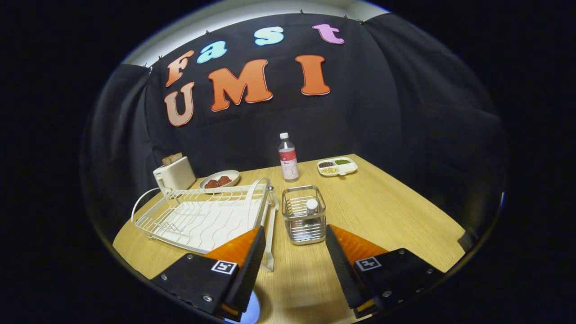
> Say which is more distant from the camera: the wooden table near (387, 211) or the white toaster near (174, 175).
the white toaster
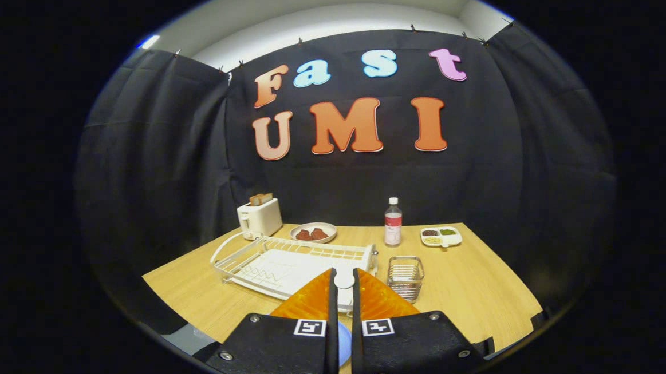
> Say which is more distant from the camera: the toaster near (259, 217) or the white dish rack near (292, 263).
the toaster
